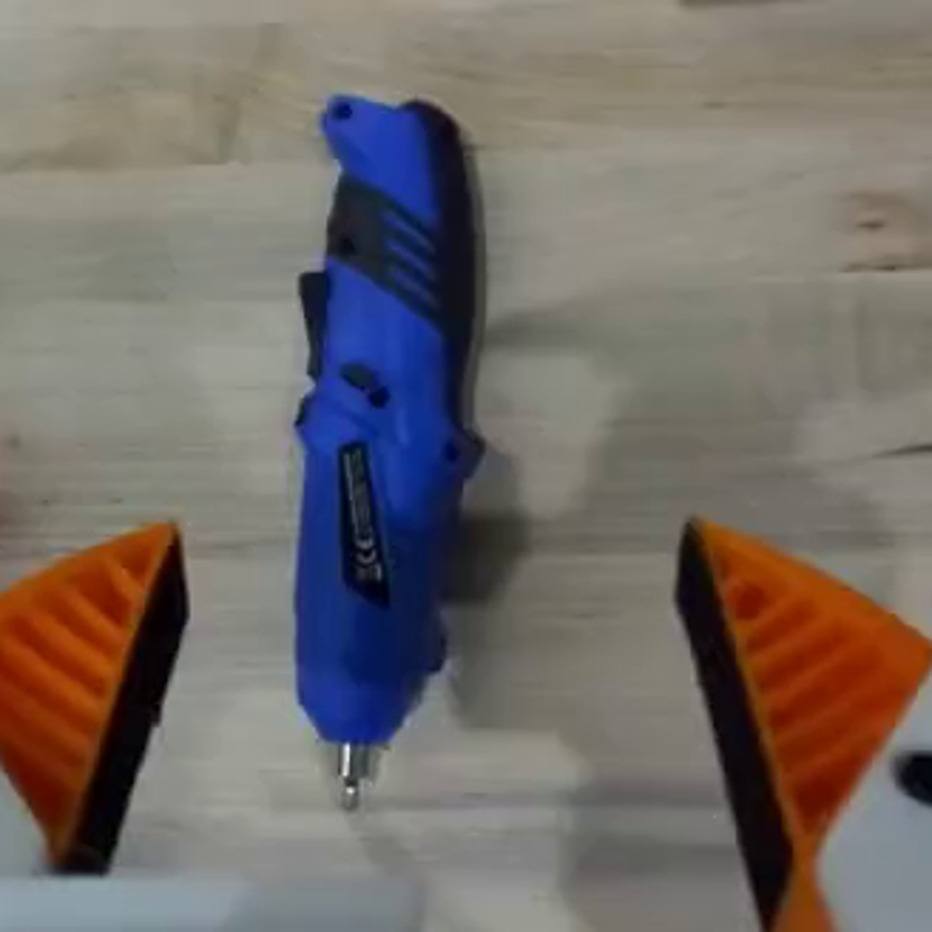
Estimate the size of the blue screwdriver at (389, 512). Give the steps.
Real size: about 19.6 cm
Endpoints: (389, 106), (389, 737)
Apparent size = 737 - 106 = 631 px
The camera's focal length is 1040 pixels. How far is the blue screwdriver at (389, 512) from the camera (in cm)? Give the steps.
Distance from the camera = focal length * real size / apparent size = 1040 * 19.6 / 631 = 32.3 cm
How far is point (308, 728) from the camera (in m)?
0.37
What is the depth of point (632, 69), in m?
0.34
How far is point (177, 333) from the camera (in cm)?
36.2
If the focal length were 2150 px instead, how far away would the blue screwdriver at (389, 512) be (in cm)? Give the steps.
Distance from the camera = focal length * real size / apparent size = 2150 * 19.6 / 631 = 66.8 cm
